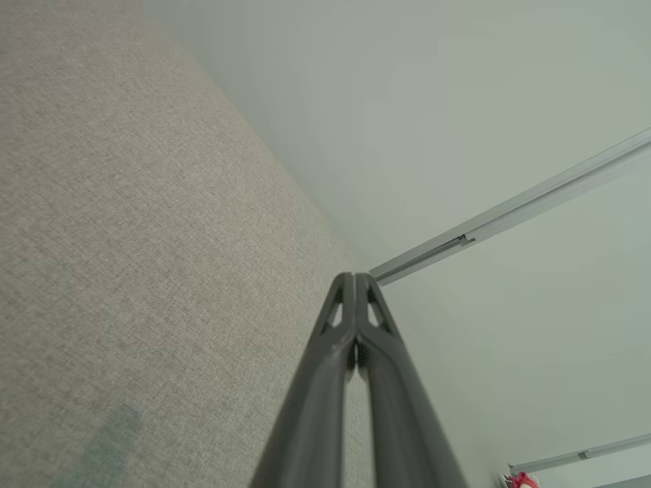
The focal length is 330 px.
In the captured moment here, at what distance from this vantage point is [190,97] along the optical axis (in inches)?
13.19

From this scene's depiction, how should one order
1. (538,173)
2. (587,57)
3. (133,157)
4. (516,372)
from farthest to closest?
(516,372)
(538,173)
(587,57)
(133,157)

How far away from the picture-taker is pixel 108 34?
28.5 centimetres

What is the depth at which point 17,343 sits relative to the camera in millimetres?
139

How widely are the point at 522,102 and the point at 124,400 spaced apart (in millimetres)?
711

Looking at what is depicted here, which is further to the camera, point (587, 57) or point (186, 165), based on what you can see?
point (587, 57)

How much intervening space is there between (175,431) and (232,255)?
125 millimetres

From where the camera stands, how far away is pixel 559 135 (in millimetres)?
602

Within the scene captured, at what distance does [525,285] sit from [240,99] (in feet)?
2.54

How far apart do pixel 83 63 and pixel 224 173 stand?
118mm

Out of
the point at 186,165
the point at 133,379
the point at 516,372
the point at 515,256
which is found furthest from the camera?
the point at 516,372

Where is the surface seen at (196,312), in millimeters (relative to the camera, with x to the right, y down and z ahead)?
(-76, 42, 207)

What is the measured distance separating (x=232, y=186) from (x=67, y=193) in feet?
0.44

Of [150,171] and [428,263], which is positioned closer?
[150,171]

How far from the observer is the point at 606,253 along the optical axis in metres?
0.70

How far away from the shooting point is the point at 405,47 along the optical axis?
579 millimetres

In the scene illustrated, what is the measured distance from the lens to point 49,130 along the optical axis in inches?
7.74

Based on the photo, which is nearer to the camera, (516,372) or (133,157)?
(133,157)

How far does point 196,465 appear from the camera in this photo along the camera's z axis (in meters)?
0.17

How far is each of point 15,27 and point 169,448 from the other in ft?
0.86

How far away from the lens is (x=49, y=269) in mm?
161

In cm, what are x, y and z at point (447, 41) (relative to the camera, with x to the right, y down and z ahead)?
(21.1, -35.2, 56.2)

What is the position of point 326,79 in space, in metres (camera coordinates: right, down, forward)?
(0.004, -0.304, 0.627)
